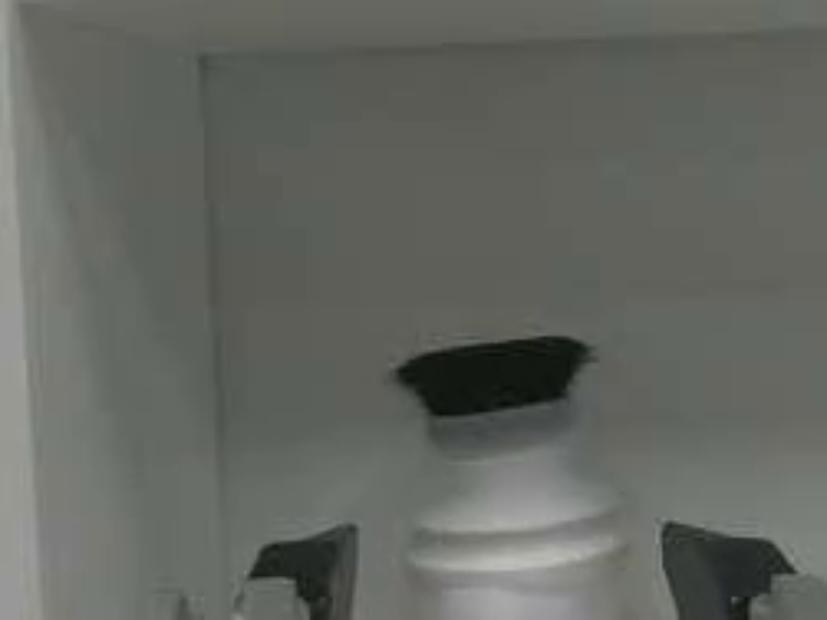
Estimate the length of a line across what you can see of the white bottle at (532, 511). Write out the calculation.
True size ≈ 3.3 cm
Edge pixels: (416, 524), (619, 502)
Size in pixels = √((619 - 416)² + (524 - 502)²) = 204 px
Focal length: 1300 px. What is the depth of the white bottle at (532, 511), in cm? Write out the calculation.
Distance = focal length × true size / size in pixels = 1300 × 3.3 / 204 = 21.0 cm
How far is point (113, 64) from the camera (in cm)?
21.3
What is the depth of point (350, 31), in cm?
23.2
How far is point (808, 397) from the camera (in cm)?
26.1
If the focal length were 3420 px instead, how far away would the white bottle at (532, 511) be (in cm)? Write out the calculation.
Distance = focal length × true size / size in pixels = 3420 × 3.3 / 204 = 55.3 cm
